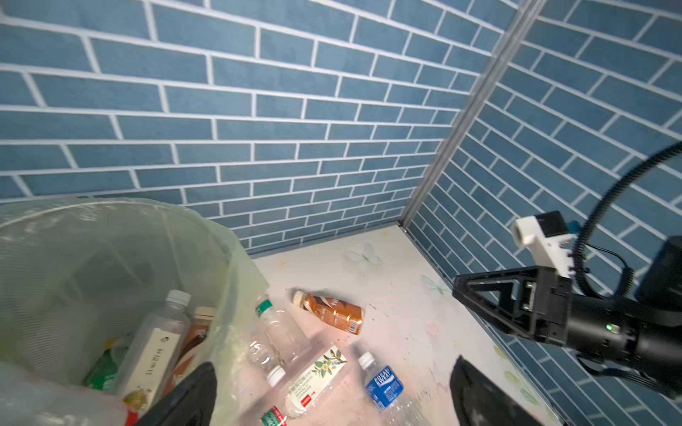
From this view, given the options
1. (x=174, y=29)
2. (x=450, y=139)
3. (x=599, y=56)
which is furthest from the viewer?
(x=450, y=139)

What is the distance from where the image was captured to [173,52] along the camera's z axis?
0.311 meters

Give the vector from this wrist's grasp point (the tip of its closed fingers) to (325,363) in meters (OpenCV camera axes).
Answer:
(-0.011, 0.177, 0.354)

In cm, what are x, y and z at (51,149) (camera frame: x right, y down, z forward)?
(-37.7, -10.6, 32.1)

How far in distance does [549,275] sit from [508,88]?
55.2 cm

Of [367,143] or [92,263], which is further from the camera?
[367,143]

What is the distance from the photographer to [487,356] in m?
0.616

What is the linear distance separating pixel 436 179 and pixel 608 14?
1.442 ft

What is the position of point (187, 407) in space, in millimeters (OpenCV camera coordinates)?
(-46, 51, 75)

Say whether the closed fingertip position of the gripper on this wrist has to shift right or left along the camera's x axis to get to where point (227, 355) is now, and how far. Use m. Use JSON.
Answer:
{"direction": "left", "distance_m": 0.088}

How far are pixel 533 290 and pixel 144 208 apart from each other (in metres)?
0.449

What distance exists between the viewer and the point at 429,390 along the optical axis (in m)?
0.525

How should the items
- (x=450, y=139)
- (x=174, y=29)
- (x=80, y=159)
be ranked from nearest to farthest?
(x=174, y=29), (x=80, y=159), (x=450, y=139)

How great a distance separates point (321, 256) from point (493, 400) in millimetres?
630

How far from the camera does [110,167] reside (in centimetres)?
36.5

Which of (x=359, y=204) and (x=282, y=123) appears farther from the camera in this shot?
(x=359, y=204)

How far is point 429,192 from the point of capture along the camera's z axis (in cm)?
82.9

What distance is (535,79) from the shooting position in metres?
0.539

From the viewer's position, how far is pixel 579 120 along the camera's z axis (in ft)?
1.608

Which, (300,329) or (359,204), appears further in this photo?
(359,204)

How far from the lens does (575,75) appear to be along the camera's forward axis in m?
0.486

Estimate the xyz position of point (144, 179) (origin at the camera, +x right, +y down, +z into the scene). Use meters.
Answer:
(-0.315, -0.084, 0.400)

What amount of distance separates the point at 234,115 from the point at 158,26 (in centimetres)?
12.9

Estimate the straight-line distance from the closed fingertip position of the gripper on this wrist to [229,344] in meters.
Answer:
0.148

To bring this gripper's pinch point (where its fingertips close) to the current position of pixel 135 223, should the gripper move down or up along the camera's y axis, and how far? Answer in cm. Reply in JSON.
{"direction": "up", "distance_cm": 6.3}

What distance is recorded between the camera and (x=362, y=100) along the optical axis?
49.2 cm

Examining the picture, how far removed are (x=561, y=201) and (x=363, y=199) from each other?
465mm
